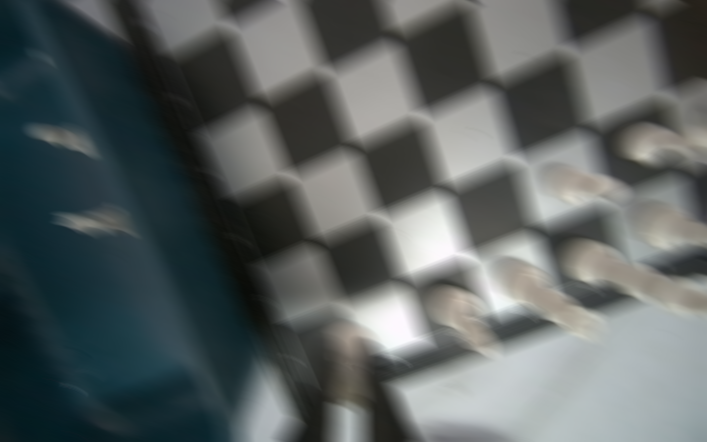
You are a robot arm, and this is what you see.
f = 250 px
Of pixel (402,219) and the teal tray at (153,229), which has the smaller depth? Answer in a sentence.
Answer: The teal tray at (153,229) is the nearer one.
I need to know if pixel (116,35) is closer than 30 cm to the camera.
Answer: Yes.
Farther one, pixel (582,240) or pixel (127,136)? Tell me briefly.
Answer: pixel (582,240)
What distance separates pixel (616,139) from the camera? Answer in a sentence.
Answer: The depth is 11.8 cm.
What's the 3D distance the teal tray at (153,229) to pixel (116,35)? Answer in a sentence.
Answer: They're about 12.5 cm apart.
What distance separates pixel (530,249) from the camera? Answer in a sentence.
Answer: I'd estimate 12.7 cm.
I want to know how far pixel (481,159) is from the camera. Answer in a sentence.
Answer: I'd estimate 12.2 cm.
